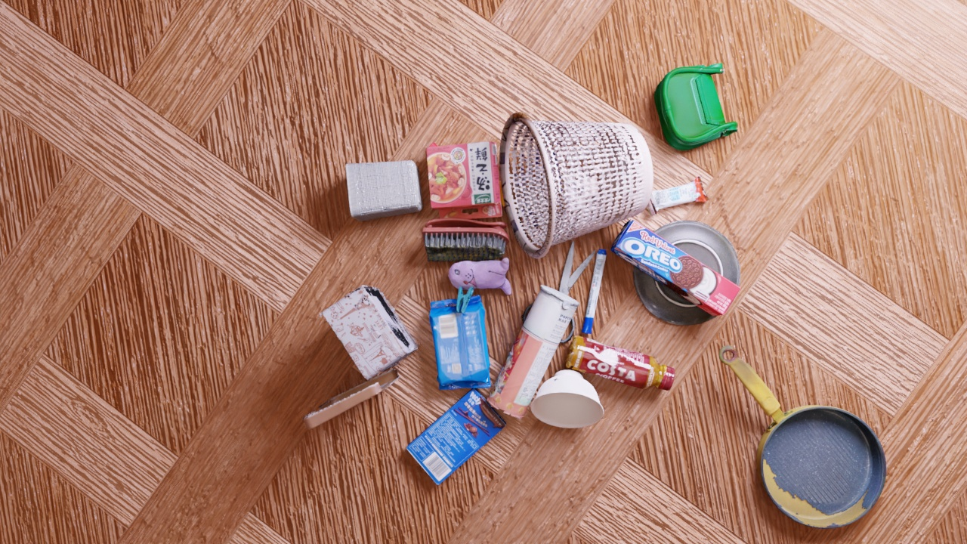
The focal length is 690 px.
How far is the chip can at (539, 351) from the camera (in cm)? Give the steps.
Opposite edges: (562, 292), (503, 411)
Physical span across the view ≈ 22.0 cm
Apparent span = √((562 − 503)² + (411 − 292)²) = 133 px
Distance = focal length × physical span / apparent span = 690 × 22.0 / 133 = 114.1 cm
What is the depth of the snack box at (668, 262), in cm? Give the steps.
Opposite edges: (620, 233), (731, 304)
Physical span across the view ≈ 21.4 cm
Apparent span = √((731 − 620)² + (304 − 233)²) = 132 px
Distance = focal length × physical span / apparent span = 690 × 21.4 / 132 = 111.9 cm
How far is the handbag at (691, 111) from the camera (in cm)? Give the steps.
Opposite edges: (679, 67), (698, 146)
Physical span across the view ≈ 13.6 cm
Apparent span = √((698 − 679)² + (146 − 67)²) = 81 px
Distance = focal length × physical span / apparent span = 690 × 13.6 / 81 = 115.9 cm
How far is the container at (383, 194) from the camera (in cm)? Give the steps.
Opposite edges: (347, 190), (420, 190)
Physical span across the view ≈ 12.3 cm
Apparent span = 420 − 347 = 73 px
Distance = focal length × physical span / apparent span = 690 × 12.3 / 73 = 116.3 cm
